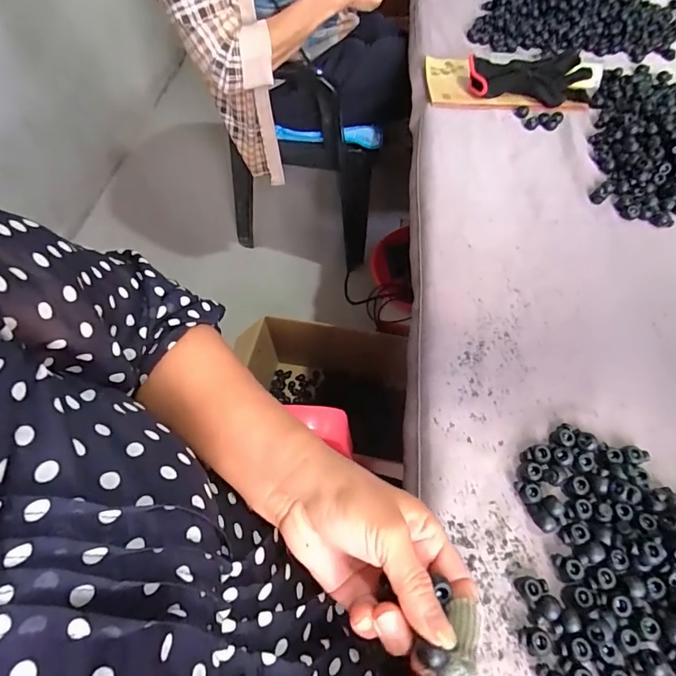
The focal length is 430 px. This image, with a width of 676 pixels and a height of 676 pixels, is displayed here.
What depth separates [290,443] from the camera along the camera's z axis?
0.269 metres

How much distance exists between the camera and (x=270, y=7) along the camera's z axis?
0.741m

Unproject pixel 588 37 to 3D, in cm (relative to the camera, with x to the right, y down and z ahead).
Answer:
(41.6, -50.1, 72.0)

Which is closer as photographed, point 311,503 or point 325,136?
point 311,503

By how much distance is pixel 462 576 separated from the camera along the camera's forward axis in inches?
9.95

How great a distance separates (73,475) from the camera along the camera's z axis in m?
0.179

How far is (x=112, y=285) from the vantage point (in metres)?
0.283

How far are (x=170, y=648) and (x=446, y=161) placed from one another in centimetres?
54.4

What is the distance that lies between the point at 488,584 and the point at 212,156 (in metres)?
1.486

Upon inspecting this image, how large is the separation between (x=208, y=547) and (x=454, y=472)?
21.0 cm

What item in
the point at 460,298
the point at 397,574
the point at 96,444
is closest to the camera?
the point at 96,444

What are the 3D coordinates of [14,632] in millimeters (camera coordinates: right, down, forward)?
(-109, 99, 146)

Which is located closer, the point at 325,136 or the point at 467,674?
the point at 467,674

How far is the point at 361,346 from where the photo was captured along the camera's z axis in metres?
0.868

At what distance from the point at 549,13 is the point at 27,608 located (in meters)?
1.002

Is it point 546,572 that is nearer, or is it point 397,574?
point 397,574

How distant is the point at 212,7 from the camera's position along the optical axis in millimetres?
643

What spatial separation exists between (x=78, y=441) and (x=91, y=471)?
0.050ft

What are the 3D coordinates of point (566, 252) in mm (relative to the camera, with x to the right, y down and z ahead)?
(245, -91, 465)

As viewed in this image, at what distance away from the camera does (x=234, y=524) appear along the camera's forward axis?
0.910 feet

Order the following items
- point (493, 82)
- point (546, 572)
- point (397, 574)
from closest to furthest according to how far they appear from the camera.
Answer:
point (397, 574), point (546, 572), point (493, 82)

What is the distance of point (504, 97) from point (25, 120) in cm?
100.7

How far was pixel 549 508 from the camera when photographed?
0.317 m
